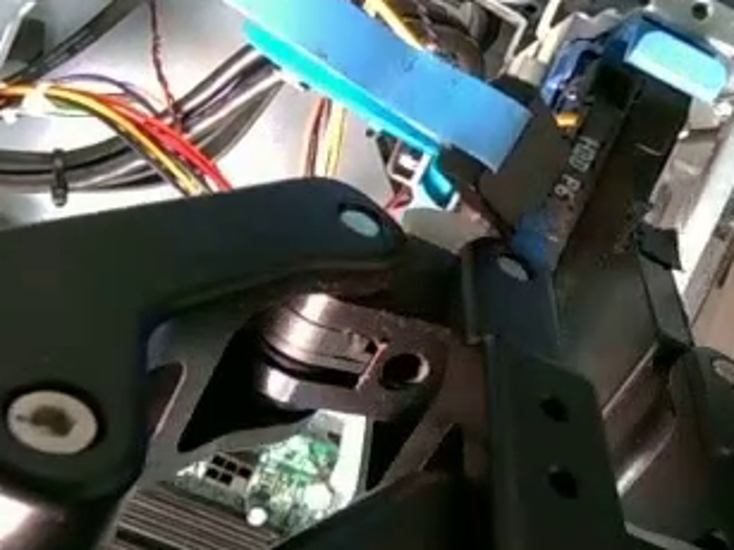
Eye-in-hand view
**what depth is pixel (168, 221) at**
9.7 cm

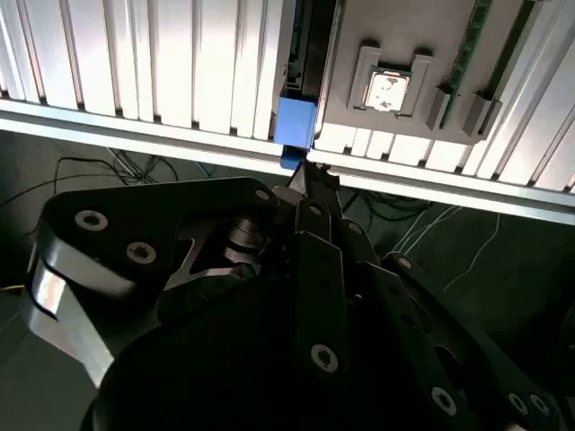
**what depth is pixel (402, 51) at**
30.4 cm

